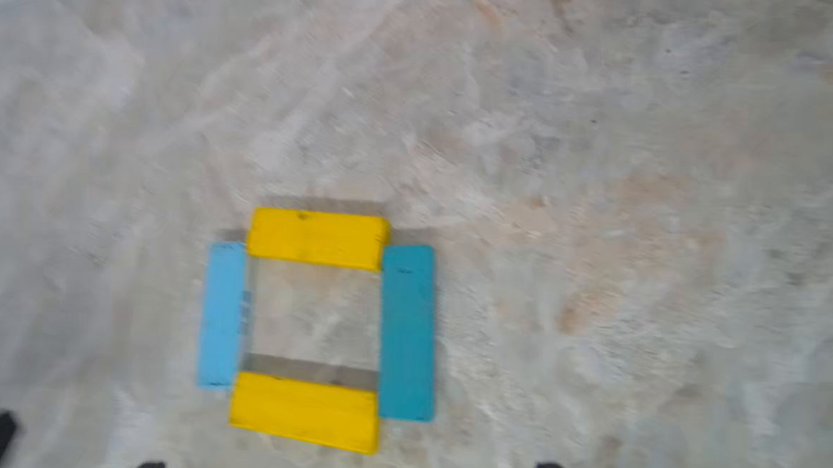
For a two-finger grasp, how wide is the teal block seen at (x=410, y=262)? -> Probably around 29 millimeters.
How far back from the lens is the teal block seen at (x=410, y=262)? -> 276 millimeters from the camera.
